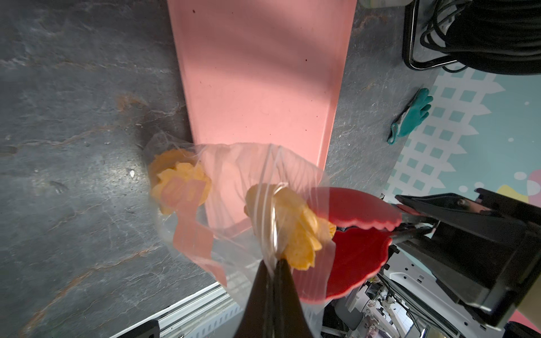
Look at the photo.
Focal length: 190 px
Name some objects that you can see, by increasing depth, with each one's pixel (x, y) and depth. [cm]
- pink tray: [264, 71], 20.3 cm
- teal glove: [417, 112], 55.8 cm

